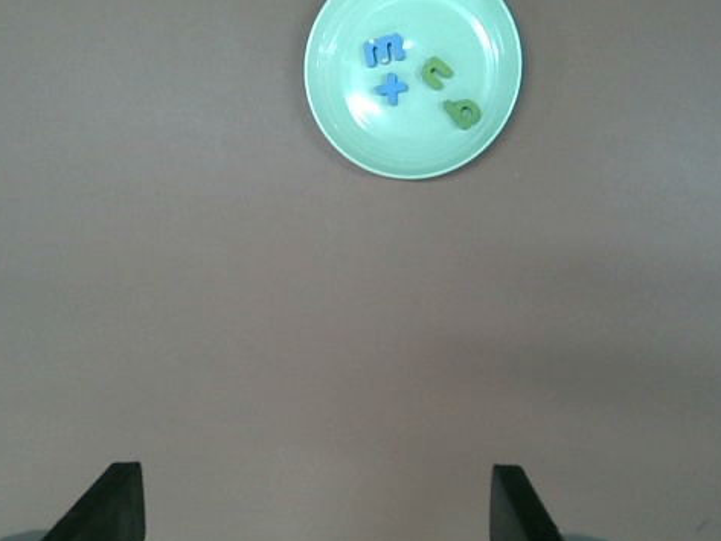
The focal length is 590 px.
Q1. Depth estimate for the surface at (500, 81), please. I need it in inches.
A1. Approximately 21.7 inches.

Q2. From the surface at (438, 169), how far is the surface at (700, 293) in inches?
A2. It comes to 11.3 inches.

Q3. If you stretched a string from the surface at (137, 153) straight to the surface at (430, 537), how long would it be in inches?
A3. Somewhere around 20.1 inches.

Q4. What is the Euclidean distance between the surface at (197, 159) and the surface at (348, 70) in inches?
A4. About 6.9 inches apart.

